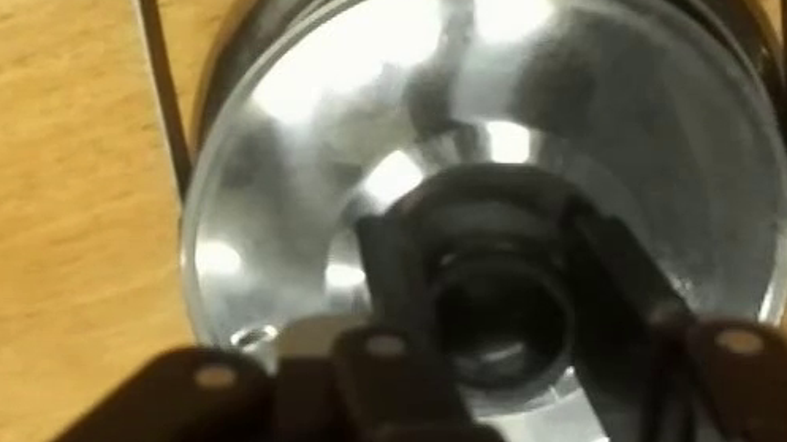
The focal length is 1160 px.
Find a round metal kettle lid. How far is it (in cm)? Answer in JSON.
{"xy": [490, 65], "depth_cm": 17.1}
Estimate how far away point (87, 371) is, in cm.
30.2
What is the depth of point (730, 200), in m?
0.178
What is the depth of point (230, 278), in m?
0.187
